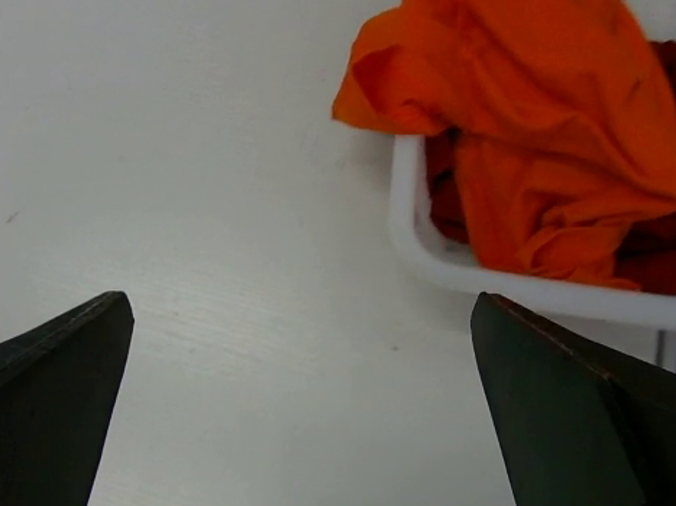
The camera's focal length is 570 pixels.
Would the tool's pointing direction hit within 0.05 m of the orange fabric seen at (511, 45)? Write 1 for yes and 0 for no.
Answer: 0
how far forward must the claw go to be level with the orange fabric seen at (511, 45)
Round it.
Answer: 0.22 m forward.
